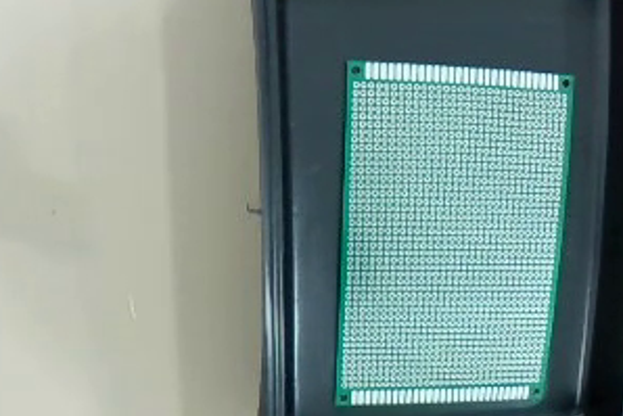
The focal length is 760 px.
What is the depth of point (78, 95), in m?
0.230
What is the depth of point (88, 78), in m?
0.229
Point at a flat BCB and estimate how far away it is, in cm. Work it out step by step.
Location: (456, 235)
Opposite edges: (449, 402), (460, 67)
Size in the image = √((460 - 449)² + (402 - 67)²) = 335 px
Actual size ≈ 11.9 cm
Depth = focal length · actual size / size in the image = 760 · 11.9 / 335 = 27.0 cm
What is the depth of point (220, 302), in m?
0.255
